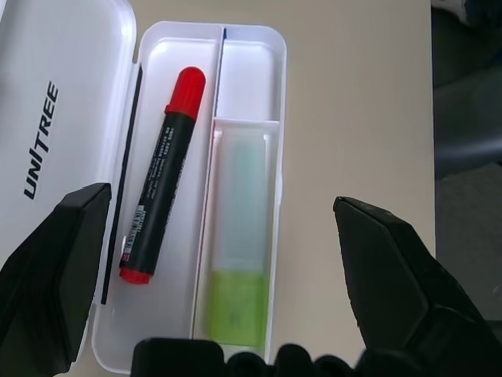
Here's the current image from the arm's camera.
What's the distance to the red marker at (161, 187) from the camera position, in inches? Approximately 8.2 in.
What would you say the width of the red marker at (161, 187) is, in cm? 1.6 cm or so.
